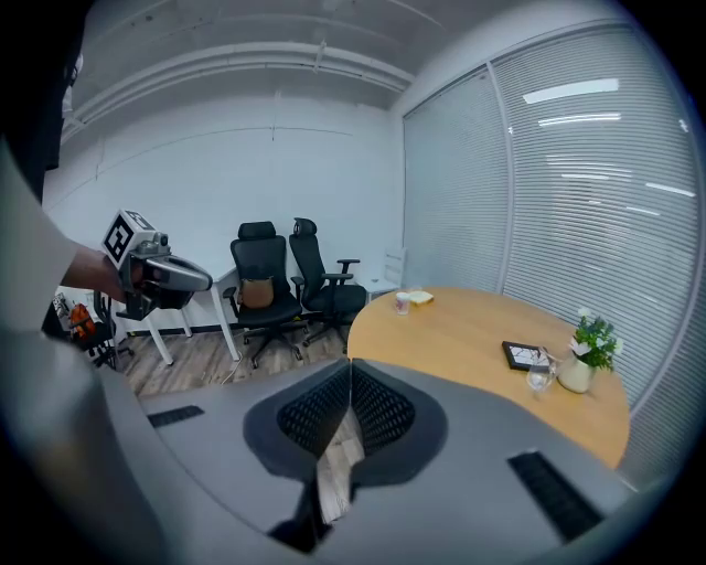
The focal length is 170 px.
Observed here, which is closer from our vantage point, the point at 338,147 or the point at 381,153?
the point at 338,147

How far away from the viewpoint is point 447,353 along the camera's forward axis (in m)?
0.400

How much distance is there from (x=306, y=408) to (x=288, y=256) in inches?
68.64

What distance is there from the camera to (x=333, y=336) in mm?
1620

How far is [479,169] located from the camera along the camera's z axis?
865 millimetres

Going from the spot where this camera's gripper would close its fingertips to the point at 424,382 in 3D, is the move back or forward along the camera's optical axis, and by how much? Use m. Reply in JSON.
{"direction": "back", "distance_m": 0.037}

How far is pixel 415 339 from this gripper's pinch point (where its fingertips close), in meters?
0.427

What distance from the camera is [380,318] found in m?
0.582

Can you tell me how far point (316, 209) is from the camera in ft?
5.371

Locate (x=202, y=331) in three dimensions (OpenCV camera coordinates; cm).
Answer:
(-176.1, 60.6, 149.9)

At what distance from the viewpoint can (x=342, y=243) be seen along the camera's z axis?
1.829 m

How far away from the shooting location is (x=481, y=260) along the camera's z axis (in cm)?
99.4

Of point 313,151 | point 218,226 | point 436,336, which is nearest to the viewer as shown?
point 436,336

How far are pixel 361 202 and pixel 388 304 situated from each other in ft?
4.758

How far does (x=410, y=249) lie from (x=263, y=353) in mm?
1773

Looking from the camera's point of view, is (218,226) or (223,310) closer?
(223,310)

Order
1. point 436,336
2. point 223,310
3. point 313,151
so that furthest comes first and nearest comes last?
point 313,151 → point 223,310 → point 436,336

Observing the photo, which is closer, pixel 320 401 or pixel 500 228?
pixel 320 401

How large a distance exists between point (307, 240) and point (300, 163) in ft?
2.684

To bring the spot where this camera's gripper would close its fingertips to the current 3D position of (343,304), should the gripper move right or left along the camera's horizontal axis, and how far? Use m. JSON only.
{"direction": "left", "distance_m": 0.083}

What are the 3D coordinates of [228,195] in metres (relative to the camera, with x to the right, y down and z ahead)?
(-1.219, -0.812, 1.303)

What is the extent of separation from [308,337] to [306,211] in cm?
124.4

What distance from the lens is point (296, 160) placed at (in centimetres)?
144.2

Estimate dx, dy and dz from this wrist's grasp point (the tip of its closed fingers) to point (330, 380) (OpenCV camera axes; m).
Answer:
(-0.006, 0.002, -0.024)

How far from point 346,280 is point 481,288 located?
1.375 m

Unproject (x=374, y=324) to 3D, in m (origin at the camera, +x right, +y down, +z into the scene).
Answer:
(0.067, 0.152, 0.543)

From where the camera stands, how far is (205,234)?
1.298m
